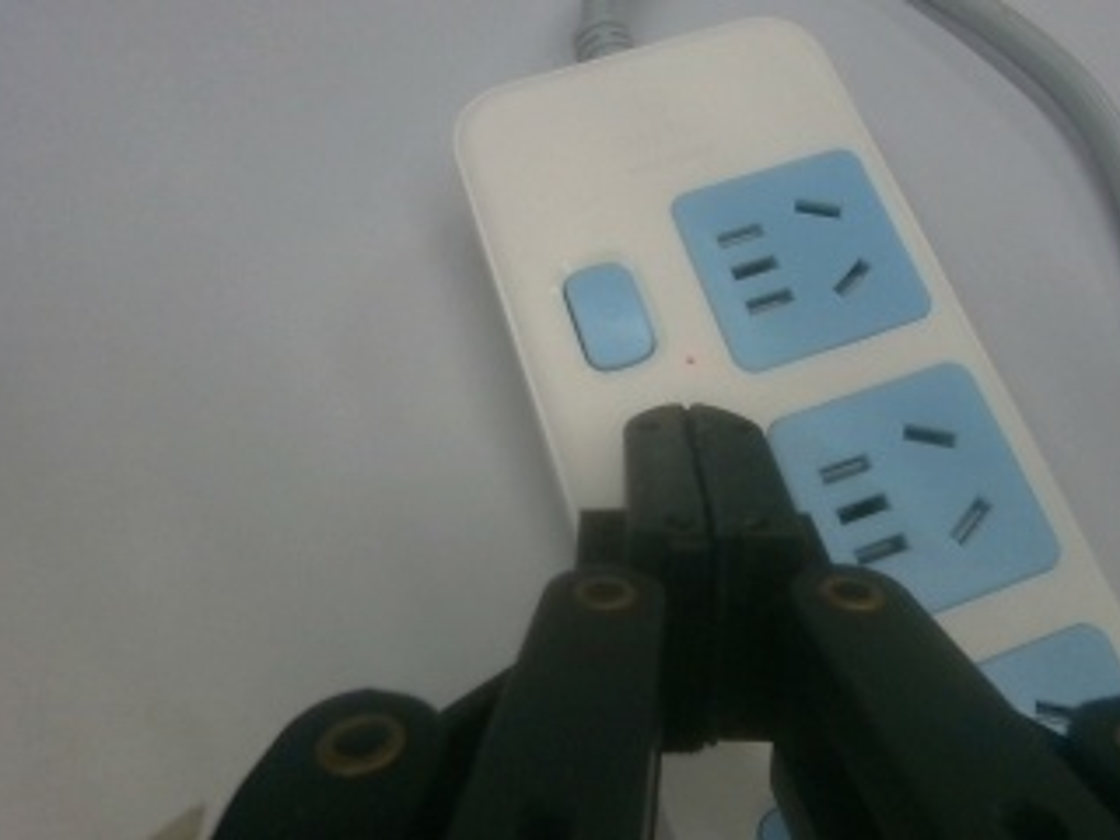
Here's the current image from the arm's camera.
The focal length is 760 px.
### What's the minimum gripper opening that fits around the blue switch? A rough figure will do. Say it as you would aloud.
One centimetre

